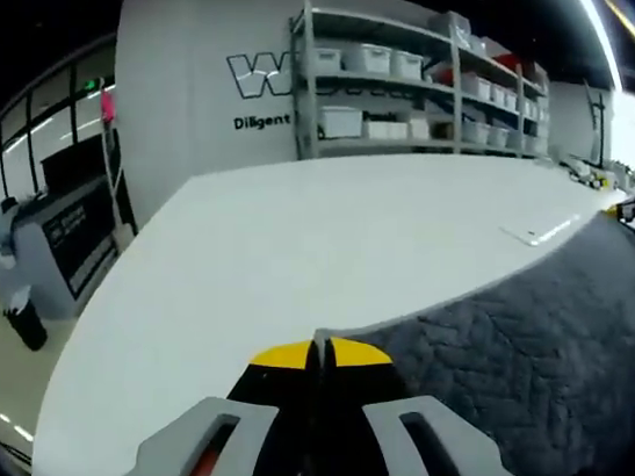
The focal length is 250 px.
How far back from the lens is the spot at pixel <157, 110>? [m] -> Approximately 1.61 m.
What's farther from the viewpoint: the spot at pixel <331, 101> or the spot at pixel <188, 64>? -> The spot at pixel <331, 101>.
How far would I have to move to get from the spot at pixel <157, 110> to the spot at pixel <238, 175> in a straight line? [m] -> Approximately 1.87 m.
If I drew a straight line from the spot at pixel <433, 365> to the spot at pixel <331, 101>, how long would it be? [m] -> Approximately 2.48 m.
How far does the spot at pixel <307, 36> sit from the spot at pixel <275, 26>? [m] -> Approximately 0.77 m.
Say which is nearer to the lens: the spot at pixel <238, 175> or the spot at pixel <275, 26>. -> The spot at pixel <238, 175>.
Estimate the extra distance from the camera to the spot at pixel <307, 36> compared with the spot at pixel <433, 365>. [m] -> Approximately 1.20 m.
